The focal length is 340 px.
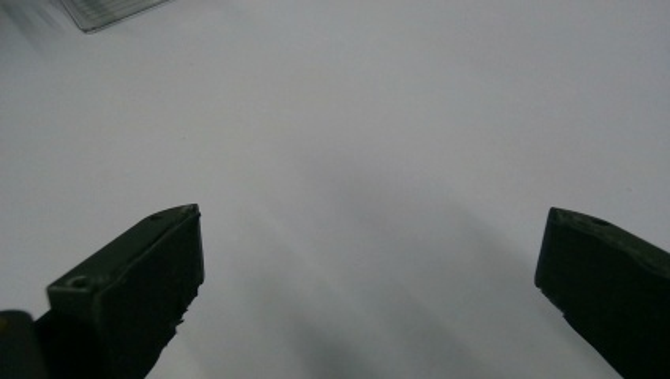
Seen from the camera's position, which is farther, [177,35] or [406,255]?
[177,35]

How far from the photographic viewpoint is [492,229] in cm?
14.9

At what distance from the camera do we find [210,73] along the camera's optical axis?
0.230 meters

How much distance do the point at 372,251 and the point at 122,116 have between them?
0.175 meters

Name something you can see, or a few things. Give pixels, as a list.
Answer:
- clear tray (111, 11)

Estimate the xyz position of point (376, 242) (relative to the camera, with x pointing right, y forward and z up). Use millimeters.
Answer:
(18, 149, -23)

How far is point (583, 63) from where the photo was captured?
0.699 feet

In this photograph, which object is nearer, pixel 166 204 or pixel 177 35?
pixel 166 204

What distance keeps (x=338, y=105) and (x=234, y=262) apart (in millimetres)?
109

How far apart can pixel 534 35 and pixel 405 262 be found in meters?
0.198

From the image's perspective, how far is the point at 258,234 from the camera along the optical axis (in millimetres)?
155

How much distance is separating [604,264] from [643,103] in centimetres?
17.6

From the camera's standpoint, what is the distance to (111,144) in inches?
7.71

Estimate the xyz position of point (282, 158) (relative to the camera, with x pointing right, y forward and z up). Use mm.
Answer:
(-28, 181, 16)

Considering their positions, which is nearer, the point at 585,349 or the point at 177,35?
the point at 585,349

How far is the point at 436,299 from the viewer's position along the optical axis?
0.133 metres

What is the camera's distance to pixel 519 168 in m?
0.168

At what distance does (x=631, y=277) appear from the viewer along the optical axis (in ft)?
0.218
